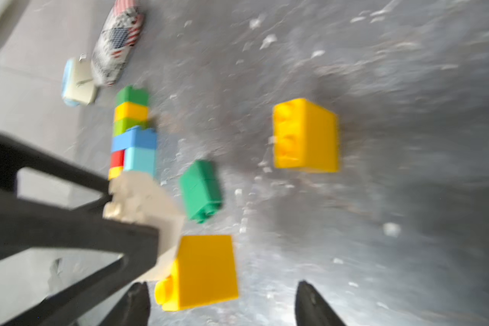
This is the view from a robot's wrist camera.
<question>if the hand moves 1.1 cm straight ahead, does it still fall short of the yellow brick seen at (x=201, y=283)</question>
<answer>Yes.</answer>
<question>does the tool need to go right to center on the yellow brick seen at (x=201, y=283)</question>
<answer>No.</answer>
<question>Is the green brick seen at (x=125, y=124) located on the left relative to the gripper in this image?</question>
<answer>Yes.</answer>
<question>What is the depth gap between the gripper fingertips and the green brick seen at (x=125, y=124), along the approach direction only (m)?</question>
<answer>0.239 m.</answer>
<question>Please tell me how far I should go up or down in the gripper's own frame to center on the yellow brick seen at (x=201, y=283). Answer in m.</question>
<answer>0.028 m down.</answer>
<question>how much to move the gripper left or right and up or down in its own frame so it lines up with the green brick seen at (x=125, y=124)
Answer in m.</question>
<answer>0.129 m left; 0.032 m down.</answer>
